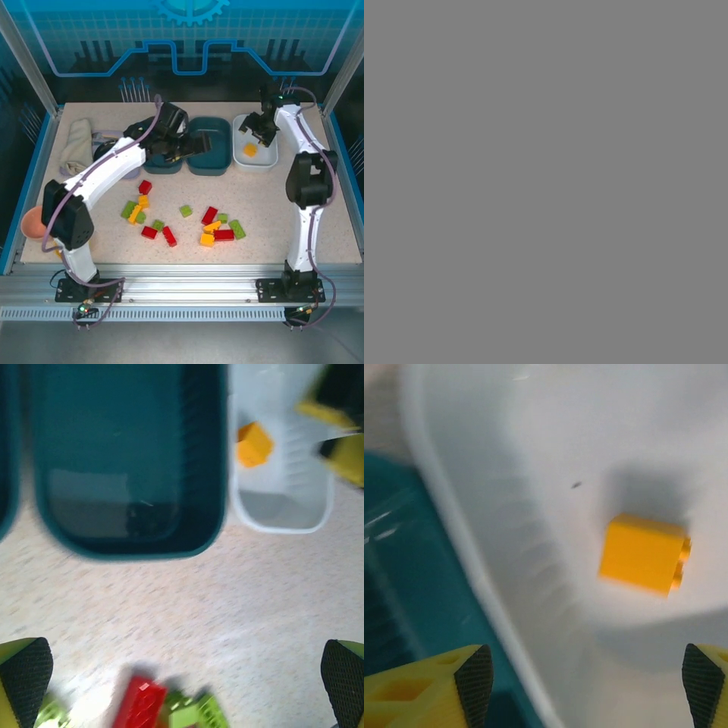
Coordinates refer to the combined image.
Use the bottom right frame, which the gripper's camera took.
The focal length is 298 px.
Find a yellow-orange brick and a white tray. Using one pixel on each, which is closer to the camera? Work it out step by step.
Yellow-orange brick: pixel (642, 563), depth ≈ 15.4 cm
White tray: pixel (521, 478), depth ≈ 18.8 cm
Compare the depths: 15.4 < 18.8
Closer: yellow-orange brick
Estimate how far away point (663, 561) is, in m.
0.15
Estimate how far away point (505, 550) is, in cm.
16.3
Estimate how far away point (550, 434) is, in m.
0.18
